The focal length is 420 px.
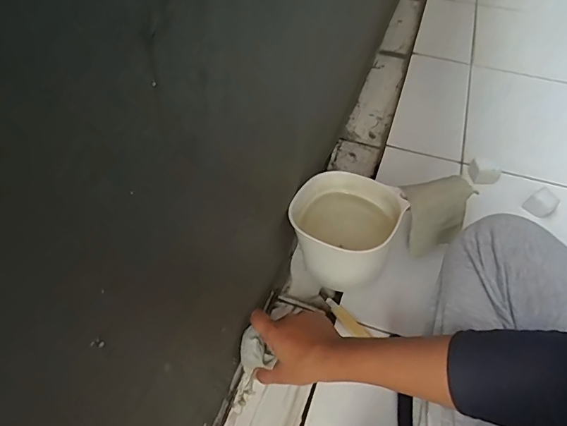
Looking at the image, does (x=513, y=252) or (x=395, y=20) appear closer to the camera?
(x=513, y=252)

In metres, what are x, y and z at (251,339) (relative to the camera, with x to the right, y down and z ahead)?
(-0.037, 0.145, 0.485)

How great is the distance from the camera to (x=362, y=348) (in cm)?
41.7

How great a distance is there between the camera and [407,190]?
0.58 metres

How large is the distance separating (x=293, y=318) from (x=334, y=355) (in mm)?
77

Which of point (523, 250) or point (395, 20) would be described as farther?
point (395, 20)

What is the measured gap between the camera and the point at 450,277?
18.56 inches

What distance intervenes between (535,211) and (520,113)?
0.47 metres

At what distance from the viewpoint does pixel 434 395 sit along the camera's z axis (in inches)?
14.61

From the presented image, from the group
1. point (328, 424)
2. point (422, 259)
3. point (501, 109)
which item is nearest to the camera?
point (422, 259)

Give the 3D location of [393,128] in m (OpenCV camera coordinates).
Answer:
(0.211, -0.163, 0.808)

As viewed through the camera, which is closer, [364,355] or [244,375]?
[364,355]

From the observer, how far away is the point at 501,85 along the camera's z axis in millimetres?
1055

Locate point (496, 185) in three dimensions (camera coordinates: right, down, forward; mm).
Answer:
(397, -52, 790)

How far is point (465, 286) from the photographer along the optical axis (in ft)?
1.46

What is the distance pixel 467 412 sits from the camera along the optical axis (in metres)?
0.35

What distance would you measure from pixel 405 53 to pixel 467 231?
2.425 feet

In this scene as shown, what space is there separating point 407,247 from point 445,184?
0.335 ft

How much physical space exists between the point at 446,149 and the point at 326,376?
0.54m

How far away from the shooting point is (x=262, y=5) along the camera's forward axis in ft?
3.63

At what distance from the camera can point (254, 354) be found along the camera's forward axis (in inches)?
18.90

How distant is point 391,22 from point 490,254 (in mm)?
977

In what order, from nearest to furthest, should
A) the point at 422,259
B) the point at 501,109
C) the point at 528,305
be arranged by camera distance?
1. the point at 528,305
2. the point at 422,259
3. the point at 501,109
